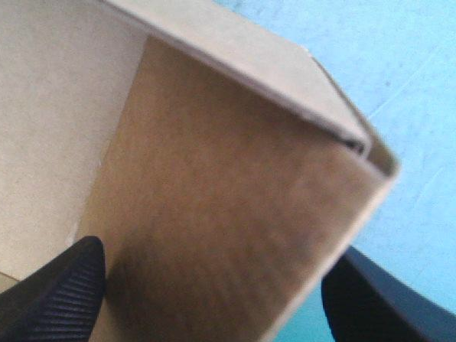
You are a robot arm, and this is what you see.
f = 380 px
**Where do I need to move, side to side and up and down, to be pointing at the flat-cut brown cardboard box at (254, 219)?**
Right: 0.8 cm and up: 3.4 cm.

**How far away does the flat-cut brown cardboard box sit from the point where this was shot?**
8.1 cm.

